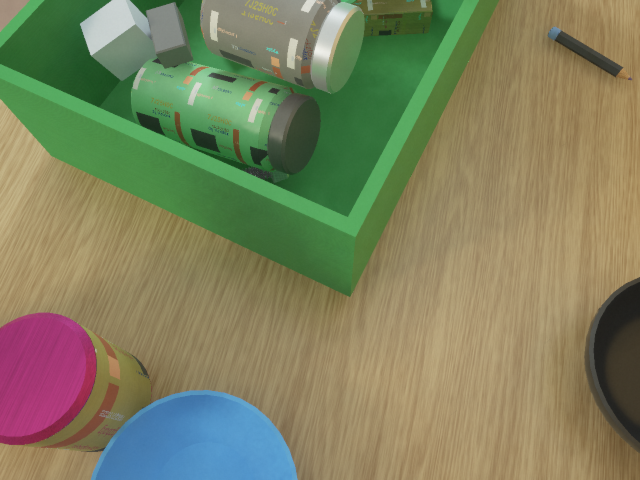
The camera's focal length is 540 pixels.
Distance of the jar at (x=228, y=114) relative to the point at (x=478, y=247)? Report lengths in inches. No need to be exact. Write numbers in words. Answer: Nine inches
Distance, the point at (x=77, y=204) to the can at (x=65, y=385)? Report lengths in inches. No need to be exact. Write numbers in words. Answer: Eight inches
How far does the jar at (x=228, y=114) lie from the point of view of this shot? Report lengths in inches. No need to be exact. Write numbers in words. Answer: Sixteen inches
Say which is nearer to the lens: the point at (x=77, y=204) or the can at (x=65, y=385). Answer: The can at (x=65, y=385)
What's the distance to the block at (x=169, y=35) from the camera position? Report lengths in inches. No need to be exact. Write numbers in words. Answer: Sixteen inches
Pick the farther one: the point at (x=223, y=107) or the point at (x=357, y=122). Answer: The point at (x=357, y=122)
